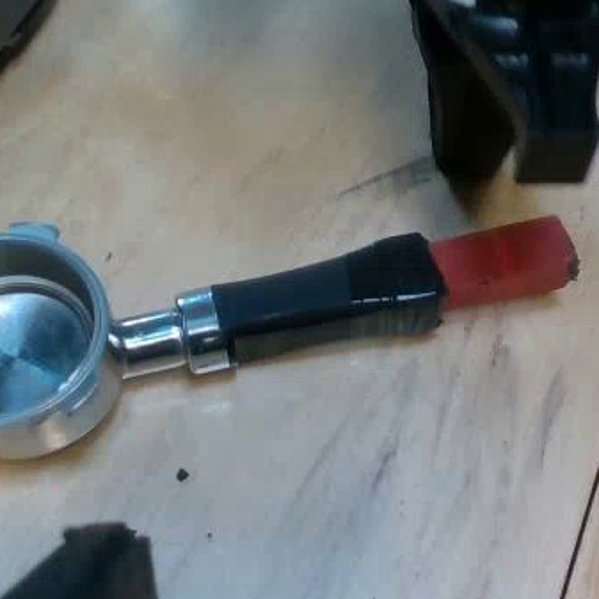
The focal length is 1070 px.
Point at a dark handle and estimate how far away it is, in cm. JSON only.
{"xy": [384, 290], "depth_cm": 33.7}
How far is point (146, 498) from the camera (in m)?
0.32
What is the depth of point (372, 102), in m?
0.41
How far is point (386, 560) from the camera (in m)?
0.32
